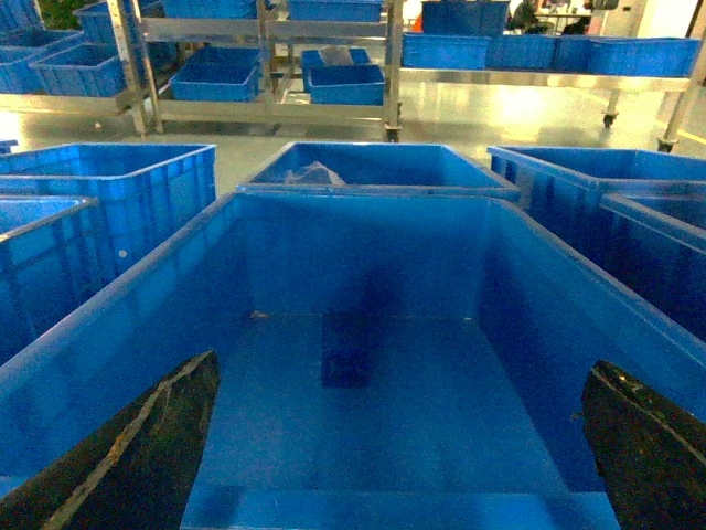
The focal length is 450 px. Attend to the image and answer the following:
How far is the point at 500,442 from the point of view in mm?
378

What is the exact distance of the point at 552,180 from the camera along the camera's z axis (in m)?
0.669

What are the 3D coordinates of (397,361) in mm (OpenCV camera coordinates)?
(37, 93, 479)

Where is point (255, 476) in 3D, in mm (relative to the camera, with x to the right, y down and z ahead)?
(-84, 158, 345)

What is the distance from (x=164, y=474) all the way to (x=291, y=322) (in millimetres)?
465

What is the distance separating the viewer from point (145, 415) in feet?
0.247

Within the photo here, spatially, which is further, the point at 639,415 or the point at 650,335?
the point at 650,335

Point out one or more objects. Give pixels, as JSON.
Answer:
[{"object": "blue bin", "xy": [364, 198]}]

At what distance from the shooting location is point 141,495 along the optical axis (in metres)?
0.073

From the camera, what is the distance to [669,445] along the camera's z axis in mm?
74

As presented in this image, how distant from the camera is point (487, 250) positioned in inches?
20.42

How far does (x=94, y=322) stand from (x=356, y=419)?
0.245 metres

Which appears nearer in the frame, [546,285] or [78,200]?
[546,285]

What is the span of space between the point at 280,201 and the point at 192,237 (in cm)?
16.1

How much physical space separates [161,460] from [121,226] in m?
0.605

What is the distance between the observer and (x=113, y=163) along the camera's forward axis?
96.4 centimetres

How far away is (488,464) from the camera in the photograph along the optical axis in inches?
14.08

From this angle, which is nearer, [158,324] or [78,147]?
[158,324]
